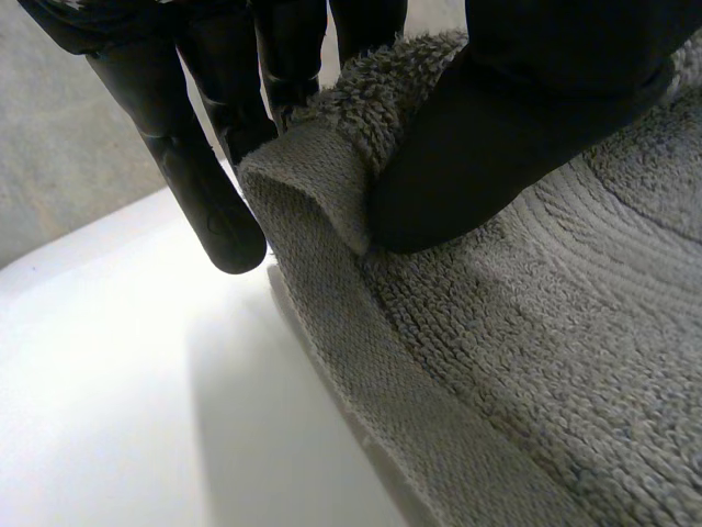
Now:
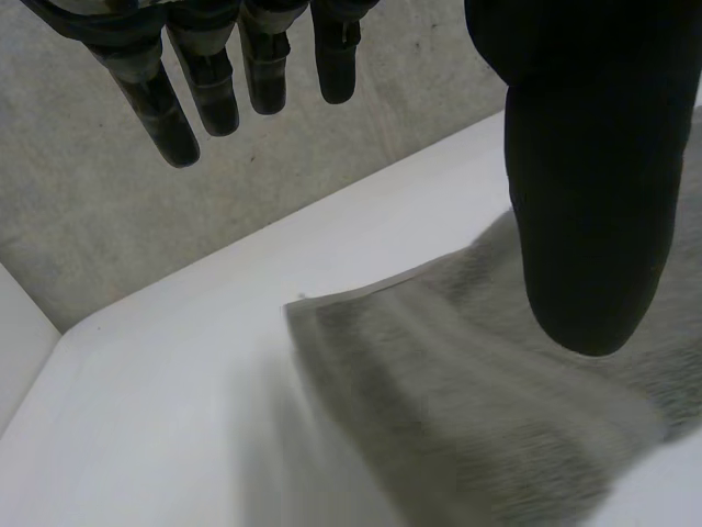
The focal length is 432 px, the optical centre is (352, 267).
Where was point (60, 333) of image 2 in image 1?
out of view
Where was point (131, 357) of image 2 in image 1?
[71, 299]
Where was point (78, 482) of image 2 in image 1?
out of view
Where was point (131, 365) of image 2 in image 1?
[70, 308]
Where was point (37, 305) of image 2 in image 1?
out of view
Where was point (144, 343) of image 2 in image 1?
[88, 282]
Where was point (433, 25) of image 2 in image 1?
out of view
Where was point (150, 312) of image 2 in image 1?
[99, 248]
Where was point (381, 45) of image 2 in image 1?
out of view
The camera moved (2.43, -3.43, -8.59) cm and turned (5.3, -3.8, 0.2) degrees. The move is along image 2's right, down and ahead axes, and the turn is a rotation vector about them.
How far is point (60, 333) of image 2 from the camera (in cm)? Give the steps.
Match in image 1: out of view, so can't triangulate
Estimated depth ≈ 60.1 cm
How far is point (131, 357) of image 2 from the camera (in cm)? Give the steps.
Match in image 1: (71, 299)
Lens distortion: small
Without the rotation = (71, 299) rotated by (-5.3, 3.8, -0.2) degrees = (108, 338)
Disparity in x = 108 - 131 = -23 px
Pixels from centre = 108 - 352 = -244 px
Depth = (focal length * move right - pixels from centre * move ahead) / disparity = (432 * 2.43 - (-244) * (-8.59)) / (-23) = (1049.76 - 2095.96) / (-23) = -1046.2 / (-23) = 45.5 cm
